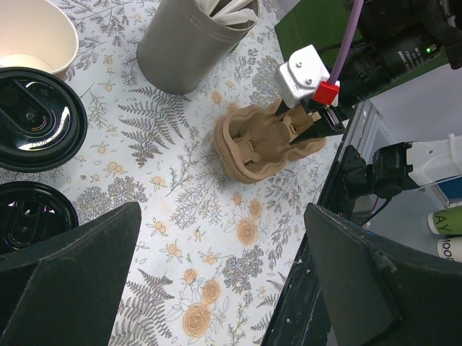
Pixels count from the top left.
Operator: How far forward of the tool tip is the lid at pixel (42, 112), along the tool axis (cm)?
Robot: In the gripper's forward direction, the gap from the tips to the lid at pixel (42, 112) measures 10.7 centimetres.
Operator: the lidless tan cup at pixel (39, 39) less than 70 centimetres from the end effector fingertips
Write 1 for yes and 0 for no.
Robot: 1
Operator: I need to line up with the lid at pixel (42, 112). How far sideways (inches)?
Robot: I need to move sideways to line up with the lid at pixel (42, 112), and the move is 6.0 inches left.
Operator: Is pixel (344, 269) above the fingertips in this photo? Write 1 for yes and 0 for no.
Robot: 0.
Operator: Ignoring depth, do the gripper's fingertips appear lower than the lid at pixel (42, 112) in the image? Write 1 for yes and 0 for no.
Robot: 1.
